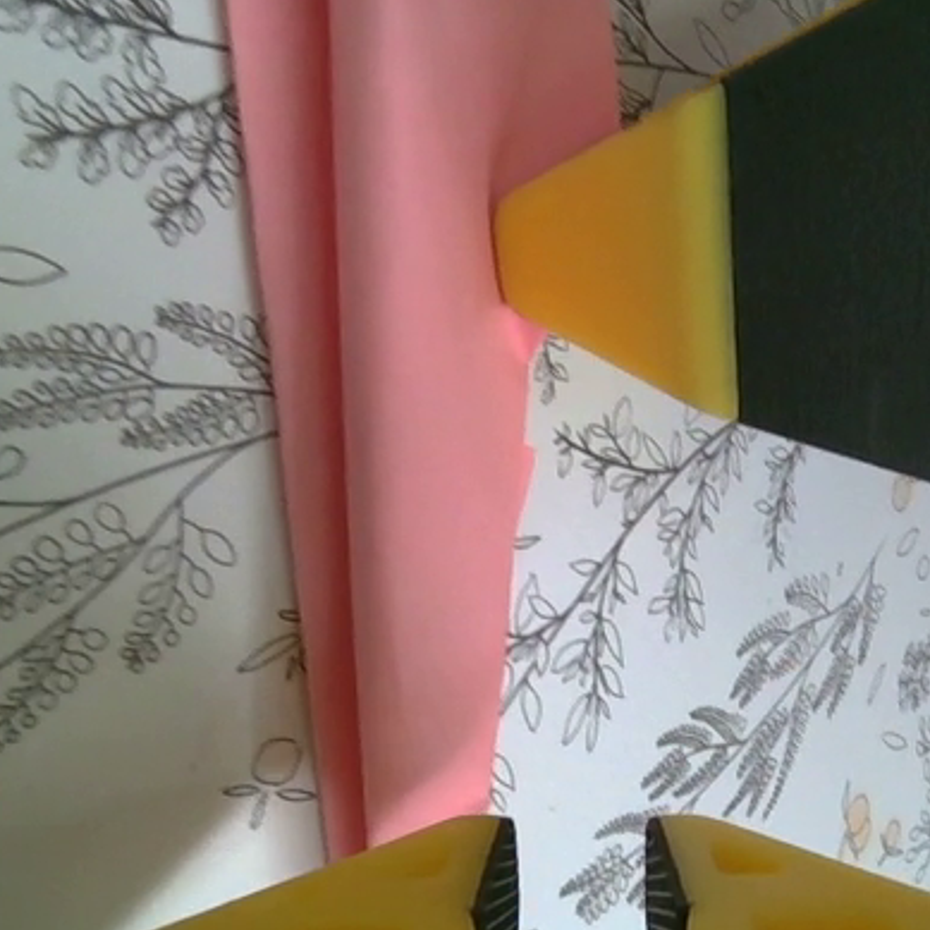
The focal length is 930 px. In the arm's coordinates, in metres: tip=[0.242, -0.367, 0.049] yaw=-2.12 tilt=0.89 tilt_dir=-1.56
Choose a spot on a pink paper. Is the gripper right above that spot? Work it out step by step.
Pink paper: at (417, 72)
Where the gripper would land: (408, 793)
Offset right in the image ≈ -0.002 m
Offset up in the image ≈ 0.084 m
Image right, in the arm's axes = (cos(yaw), sin(yaw)) = (cos(-2.12), sin(-2.12)) = (-0.522, -0.853)
Image up, in the arm's axes = (-sin(yaw), cos(yaw)) = (0.853, -0.522)
Move = offset right × image right + offset up × image up = -0.002 × (-0.522, -0.853) + 0.084 × (0.853, -0.522) = (0.073, -0.042) m
Target = tip + move = (0.242, -0.367) + (0.073, -0.042) = (0.315, -0.409) m
Distance to move = √(0.073² + (-0.042)²) = 0.084 m
Lined up (within 0.02 m)? 0.084 ≥ 0.02, so no
